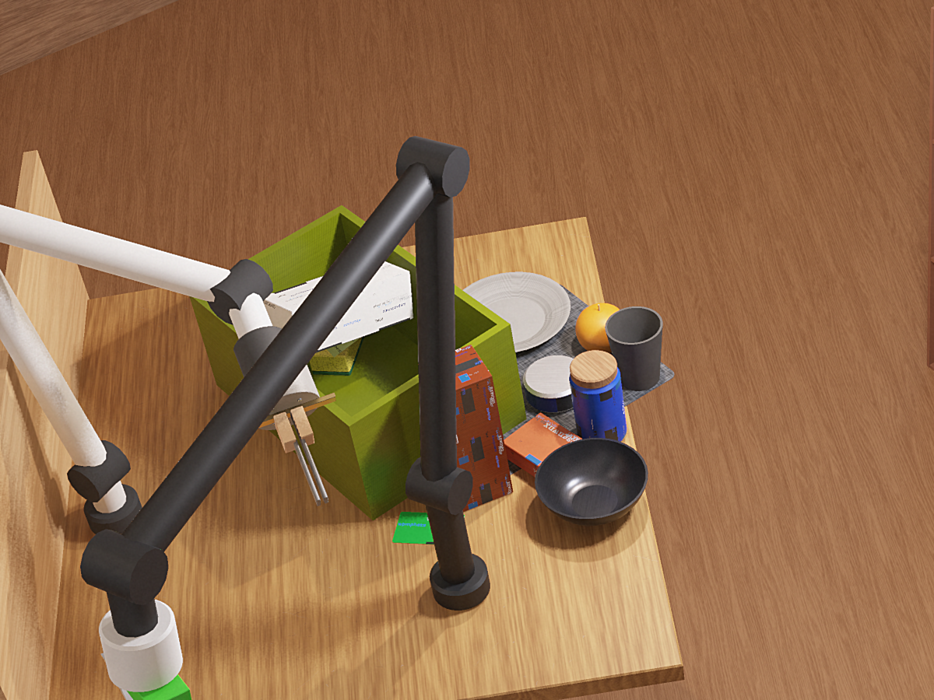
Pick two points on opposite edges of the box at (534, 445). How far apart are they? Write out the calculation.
Actual size ≈ 7.8 cm
Opposite edges: (514, 463), (559, 425)
Apparent size = sqrt((559 - 514)^2 + (463 - 425)^2) = 59 px
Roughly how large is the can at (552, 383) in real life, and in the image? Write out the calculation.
Actual size ≈ 6.1 cm
Opposite edges: (524, 383), (569, 384)
Apparent size = sqrt((569 - 524)^2 + (384 - 383)^2) = 45 px
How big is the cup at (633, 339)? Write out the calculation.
Actual size ≈ 11.3 cm
Opposite edges: (633, 306), (633, 390)
Apparent size = 390 - 306 = 84 px
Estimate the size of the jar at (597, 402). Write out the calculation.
Actual size ≈ 11.4 cm
Opposite edges: (591, 351), (602, 437)
Apparent size = sqrt((602 - 591)^2 + (437 - 351)^2) = 87 px
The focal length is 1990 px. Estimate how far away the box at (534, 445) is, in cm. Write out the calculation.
Distance from the camera = focal length * actual size / apparent size = 1990 * 7.8 / 59 = 263.1 cm
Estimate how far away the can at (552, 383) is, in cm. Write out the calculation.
Distance from the camera = focal length * actual size / apparent size = 1990 * 6.1 / 45 = 269.8 cm
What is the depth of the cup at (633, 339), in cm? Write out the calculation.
Distance from the camera = focal length * actual size / apparent size = 1990 * 11.3 / 84 = 267.7 cm
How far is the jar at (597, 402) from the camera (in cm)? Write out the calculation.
Distance from the camera = focal length * actual size / apparent size = 1990 * 11.4 / 87 = 260.8 cm
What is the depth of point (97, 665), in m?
2.454
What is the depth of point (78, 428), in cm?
252.8
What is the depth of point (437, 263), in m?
2.174
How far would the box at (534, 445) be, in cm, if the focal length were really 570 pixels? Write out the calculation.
Distance from the camera = focal length * actual size / apparent size = 570 * 7.8 / 59 = 75.4 cm
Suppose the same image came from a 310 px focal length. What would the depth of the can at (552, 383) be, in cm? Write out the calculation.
Distance from the camera = focal length * actual size / apparent size = 310 * 6.1 / 45 = 42.0 cm
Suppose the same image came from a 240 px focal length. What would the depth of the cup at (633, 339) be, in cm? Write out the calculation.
Distance from the camera = focal length * actual size / apparent size = 240 * 11.3 / 84 = 32.3 cm
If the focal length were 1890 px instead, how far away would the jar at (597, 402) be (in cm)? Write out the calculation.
Distance from the camera = focal length * actual size / apparent size = 1890 * 11.4 / 87 = 247.7 cm
